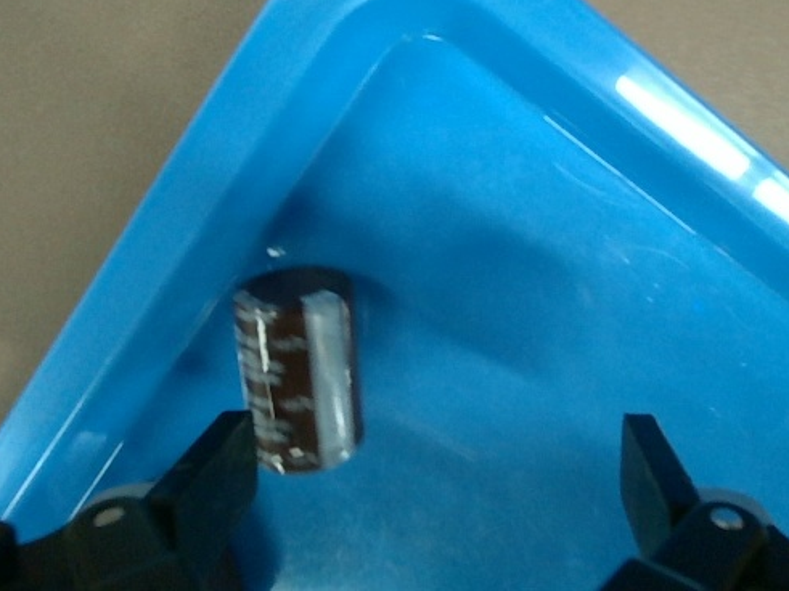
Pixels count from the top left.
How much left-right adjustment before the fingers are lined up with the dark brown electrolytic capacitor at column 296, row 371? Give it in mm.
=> left 32
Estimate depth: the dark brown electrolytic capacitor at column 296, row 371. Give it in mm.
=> 146
